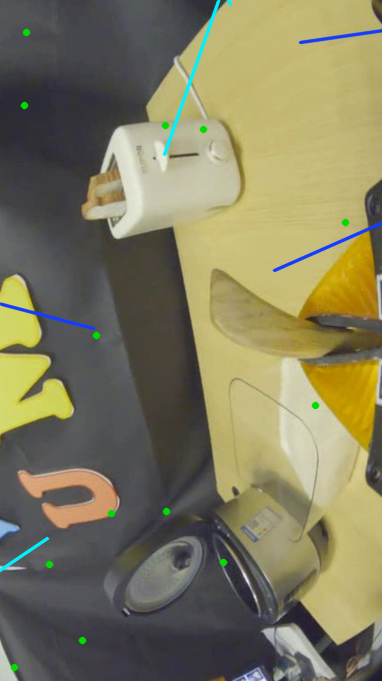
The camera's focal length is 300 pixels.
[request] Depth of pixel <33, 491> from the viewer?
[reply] 58.7 cm, roughly.
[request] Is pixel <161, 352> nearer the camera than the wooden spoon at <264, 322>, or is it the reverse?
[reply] The wooden spoon at <264, 322>, it seems.
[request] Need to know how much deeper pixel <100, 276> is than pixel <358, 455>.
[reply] 25.3 cm behind.
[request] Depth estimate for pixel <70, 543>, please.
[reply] It's 65.6 cm away.
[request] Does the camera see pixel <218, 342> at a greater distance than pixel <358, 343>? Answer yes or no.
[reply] Yes.
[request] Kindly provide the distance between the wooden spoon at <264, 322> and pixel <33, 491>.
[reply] roughly 78.5 cm
